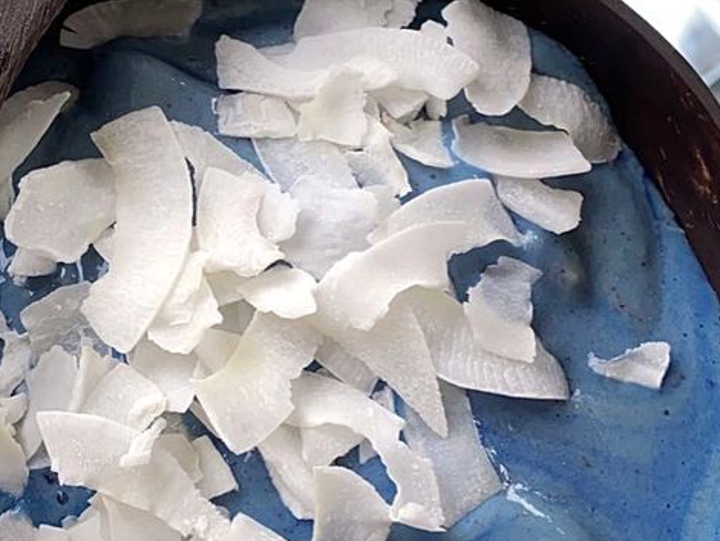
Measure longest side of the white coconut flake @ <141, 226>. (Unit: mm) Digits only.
33
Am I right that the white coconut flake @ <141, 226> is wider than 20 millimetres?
no
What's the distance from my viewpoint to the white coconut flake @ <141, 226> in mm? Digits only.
311
